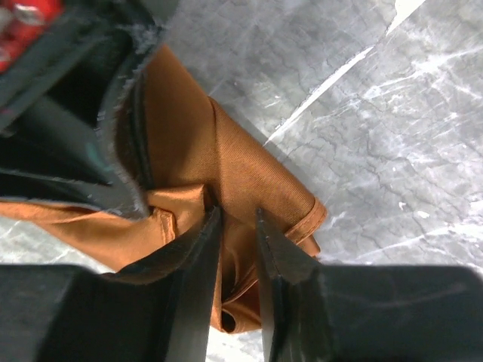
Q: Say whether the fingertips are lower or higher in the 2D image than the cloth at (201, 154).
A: In the 2D image, the fingertips appear lower than the cloth at (201, 154).
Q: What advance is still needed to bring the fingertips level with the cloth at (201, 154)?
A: Around 2 centimeters to go.
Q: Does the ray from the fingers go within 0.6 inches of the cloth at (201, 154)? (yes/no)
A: no
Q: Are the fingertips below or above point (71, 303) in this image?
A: The fingertips appear above point (71, 303) in the image.
